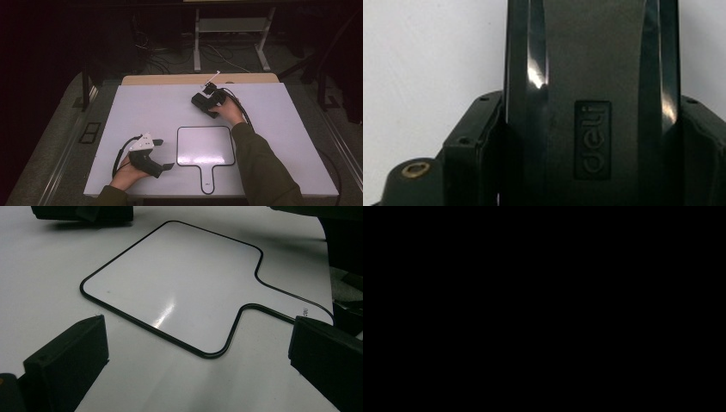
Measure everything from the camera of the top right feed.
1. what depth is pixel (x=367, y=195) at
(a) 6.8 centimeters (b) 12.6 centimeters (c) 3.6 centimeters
b
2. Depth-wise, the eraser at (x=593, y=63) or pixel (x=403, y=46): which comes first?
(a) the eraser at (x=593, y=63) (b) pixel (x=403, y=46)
a
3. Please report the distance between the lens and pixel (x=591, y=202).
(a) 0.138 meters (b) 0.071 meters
b
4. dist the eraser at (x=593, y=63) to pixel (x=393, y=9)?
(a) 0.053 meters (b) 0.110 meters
b
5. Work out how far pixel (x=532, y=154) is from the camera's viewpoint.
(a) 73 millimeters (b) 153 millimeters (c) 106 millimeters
a
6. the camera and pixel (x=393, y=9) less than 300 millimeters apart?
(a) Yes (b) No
a
